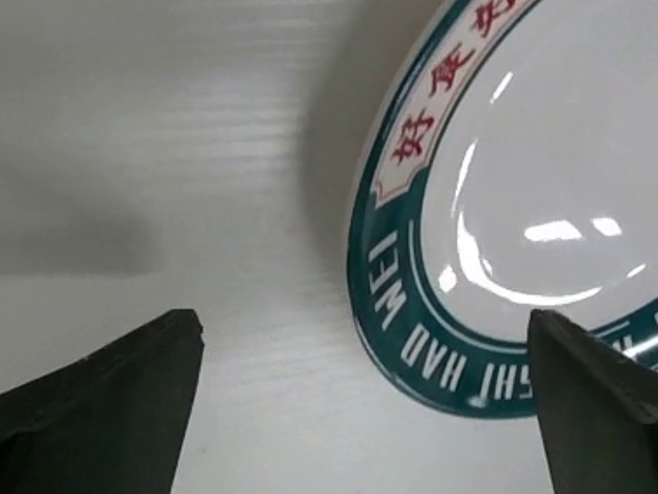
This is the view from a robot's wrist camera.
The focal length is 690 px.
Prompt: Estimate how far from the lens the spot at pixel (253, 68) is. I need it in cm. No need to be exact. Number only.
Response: 14

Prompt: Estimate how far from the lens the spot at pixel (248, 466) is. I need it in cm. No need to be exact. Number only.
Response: 22

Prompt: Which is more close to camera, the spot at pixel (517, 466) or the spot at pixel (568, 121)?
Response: spot at pixel (568, 121)

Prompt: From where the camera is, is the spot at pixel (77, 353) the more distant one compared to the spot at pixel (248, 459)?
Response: No.

